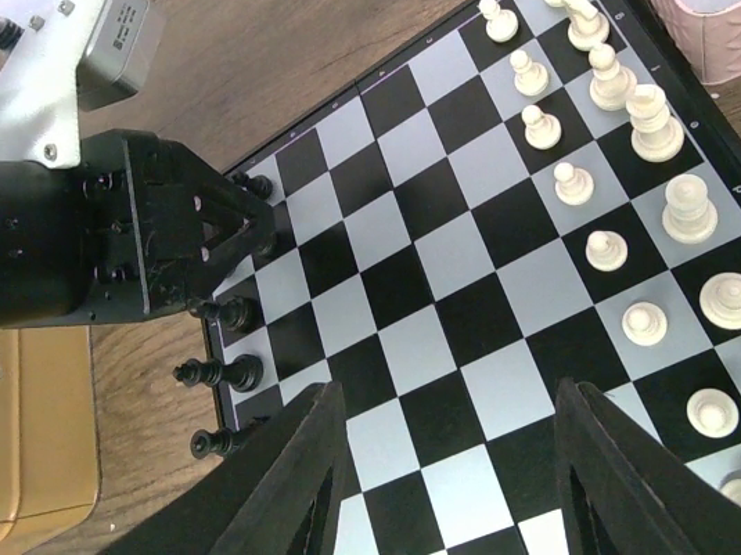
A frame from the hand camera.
Determine if the tiny black pawn located at [244, 371] is positioned left of the end effector.
Yes
Find the left/right offset of the black-and-white checked chessboard located at [430, 281] relative to the tips of the gripper. Reply in plain English.
Best guess: 0.8 cm left.
How far forward along the tool axis does the tiny black pawn located at [244, 371] sit relative to the gripper's fingertips? Reply in plain English.
14.1 cm or so.
